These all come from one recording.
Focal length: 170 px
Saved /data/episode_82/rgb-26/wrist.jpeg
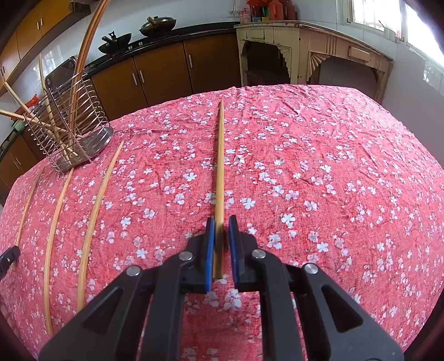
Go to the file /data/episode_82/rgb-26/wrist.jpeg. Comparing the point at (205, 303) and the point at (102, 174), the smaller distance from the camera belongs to the point at (205, 303).
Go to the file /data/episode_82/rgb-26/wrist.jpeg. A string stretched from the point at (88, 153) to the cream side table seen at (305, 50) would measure 69.4 centimetres.
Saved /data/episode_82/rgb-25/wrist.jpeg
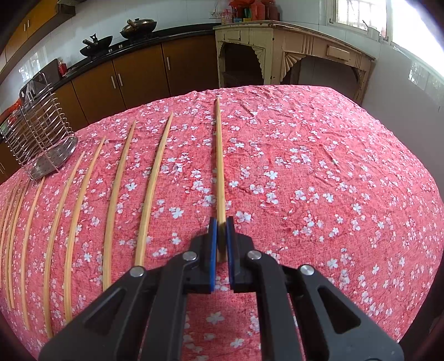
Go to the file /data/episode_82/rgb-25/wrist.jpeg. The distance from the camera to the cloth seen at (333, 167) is 16.3 centimetres.
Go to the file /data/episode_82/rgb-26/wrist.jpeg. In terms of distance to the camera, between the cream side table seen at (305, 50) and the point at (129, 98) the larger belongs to the point at (129, 98).
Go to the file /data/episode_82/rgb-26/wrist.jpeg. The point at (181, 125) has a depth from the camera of 22.4 centimetres.
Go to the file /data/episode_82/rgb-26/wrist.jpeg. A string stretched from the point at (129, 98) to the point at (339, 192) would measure 138.4 centimetres.
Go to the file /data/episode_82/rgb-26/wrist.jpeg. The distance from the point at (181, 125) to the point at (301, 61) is 54.7 centimetres.
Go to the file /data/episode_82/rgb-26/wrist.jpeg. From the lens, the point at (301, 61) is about 45.7 centimetres away.
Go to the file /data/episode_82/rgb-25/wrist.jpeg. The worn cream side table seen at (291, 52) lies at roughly 45.5 centimetres from the camera.
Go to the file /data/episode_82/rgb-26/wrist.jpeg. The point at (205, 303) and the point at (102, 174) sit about 19.1 centimetres from each other.
